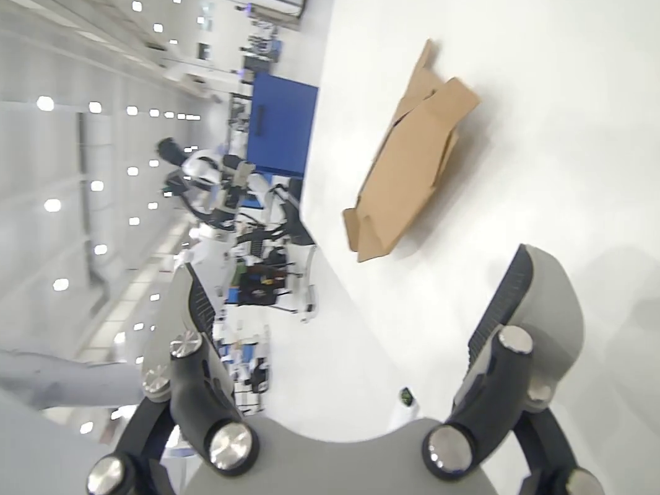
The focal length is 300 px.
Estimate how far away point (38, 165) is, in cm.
405.7
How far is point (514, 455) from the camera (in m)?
0.161
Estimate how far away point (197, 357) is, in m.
0.080
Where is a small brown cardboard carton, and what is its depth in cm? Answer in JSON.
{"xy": [419, 140], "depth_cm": 21.8}
